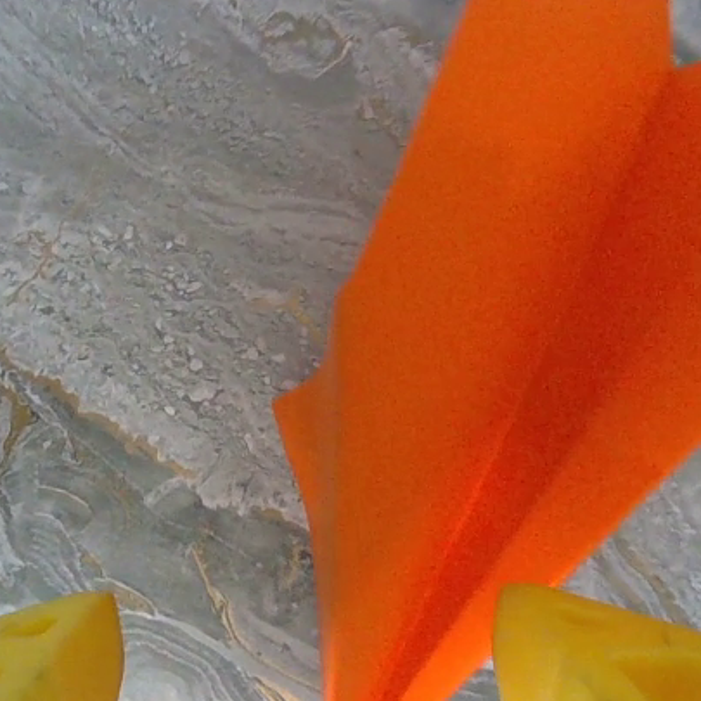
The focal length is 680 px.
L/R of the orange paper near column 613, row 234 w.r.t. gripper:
right
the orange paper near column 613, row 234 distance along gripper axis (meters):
0.09
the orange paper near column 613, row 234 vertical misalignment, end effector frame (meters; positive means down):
-0.03
